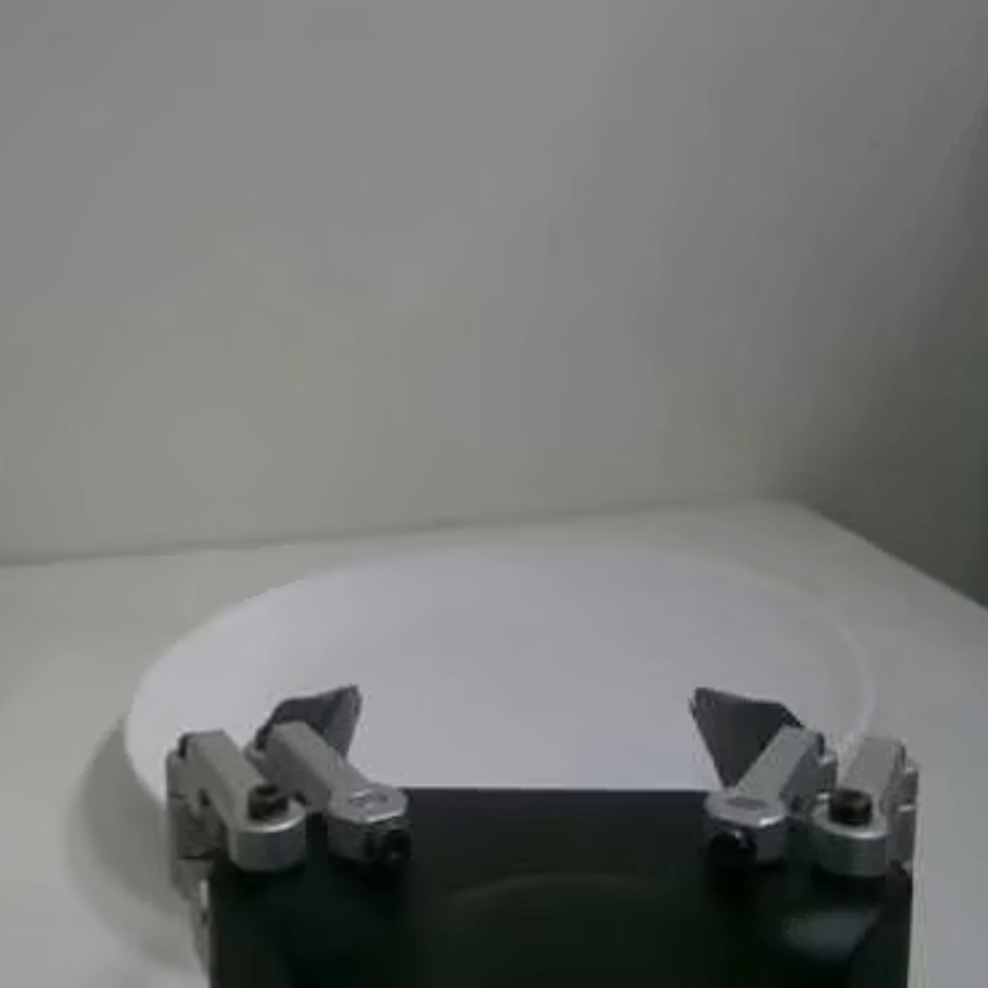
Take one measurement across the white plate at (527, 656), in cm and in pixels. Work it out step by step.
Physical span ≈ 31.4 cm
Opposite edges: (144, 679), (863, 661)
Apparent span = sqrt((863 - 144)^2 + (679 - 661)^2) = 719 px
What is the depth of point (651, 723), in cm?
38.1
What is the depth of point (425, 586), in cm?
51.0
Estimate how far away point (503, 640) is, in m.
0.475
